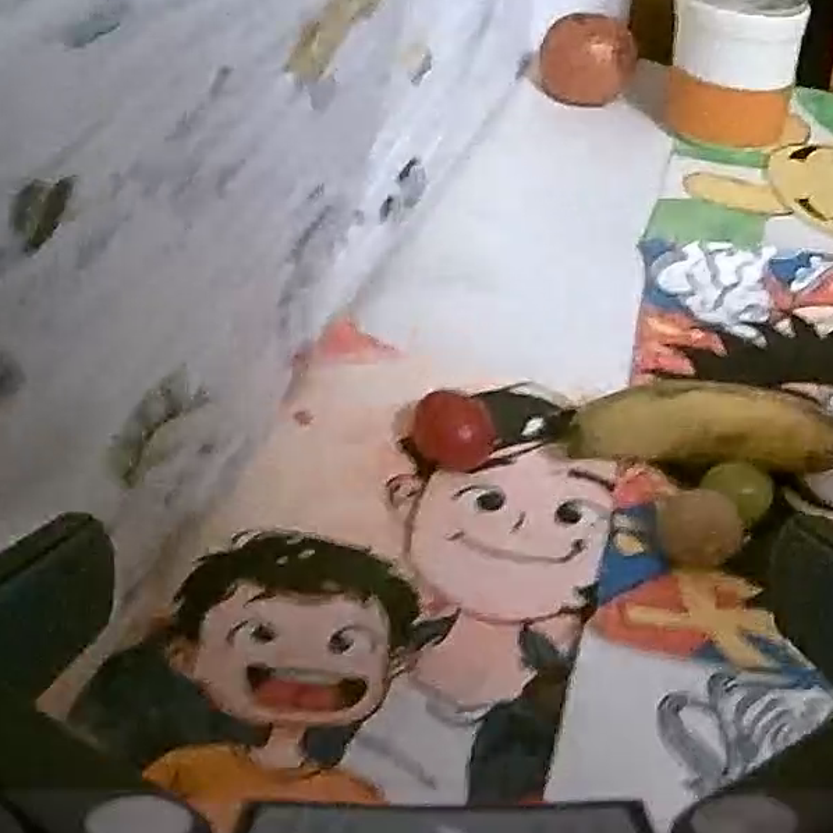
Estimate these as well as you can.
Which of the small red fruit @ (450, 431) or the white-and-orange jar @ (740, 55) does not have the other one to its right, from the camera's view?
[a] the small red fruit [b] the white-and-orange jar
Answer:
[b] the white-and-orange jar
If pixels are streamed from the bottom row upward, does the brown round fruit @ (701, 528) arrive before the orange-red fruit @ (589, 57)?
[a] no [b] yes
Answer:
[b] yes
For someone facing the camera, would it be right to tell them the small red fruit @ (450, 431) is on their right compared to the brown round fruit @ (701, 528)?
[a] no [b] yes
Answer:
[b] yes
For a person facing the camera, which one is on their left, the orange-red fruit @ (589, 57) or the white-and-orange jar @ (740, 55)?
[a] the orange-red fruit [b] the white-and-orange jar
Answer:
[b] the white-and-orange jar
